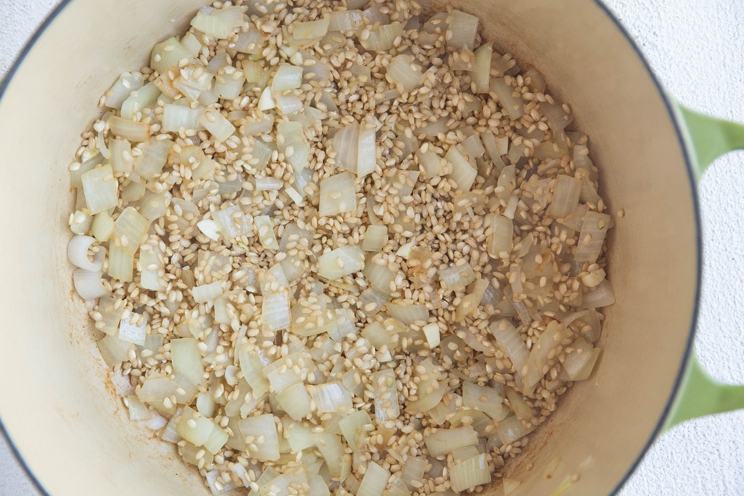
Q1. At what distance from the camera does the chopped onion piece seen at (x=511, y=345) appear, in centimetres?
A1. 32.4cm

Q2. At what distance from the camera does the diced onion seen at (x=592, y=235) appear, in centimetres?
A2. 31.5cm

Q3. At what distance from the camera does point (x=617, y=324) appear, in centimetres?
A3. 30.8cm

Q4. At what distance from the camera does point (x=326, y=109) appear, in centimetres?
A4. 33.2cm

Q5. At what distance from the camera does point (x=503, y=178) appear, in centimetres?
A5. 32.9cm

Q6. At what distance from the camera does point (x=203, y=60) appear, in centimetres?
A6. 32.5cm

